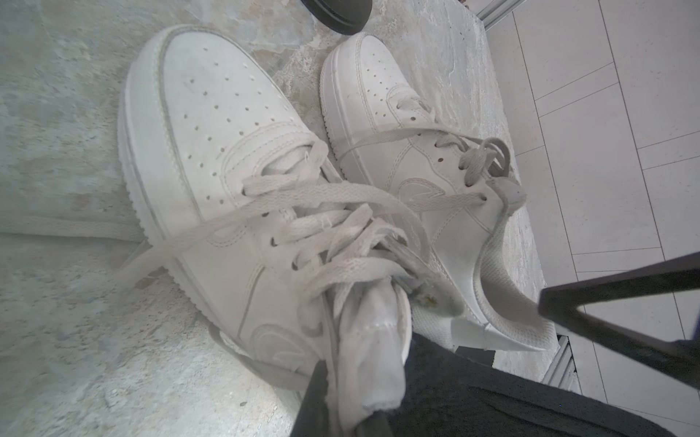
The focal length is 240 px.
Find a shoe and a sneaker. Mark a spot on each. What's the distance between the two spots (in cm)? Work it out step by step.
Shoe: at (397, 152), depth: about 18.8 cm
Sneaker: at (271, 241), depth: about 11.5 cm
Gap in the image plane: about 9.8 cm
Depth gap = 18.8 - 11.5 = 7.3 cm
Distance = sqrt(gap in the image plane^2 + depth gap^2) = sqrt(9.8^2 + 7.3^2) = 12.2 cm
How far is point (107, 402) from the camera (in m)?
0.117
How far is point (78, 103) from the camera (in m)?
0.127
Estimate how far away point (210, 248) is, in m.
0.121
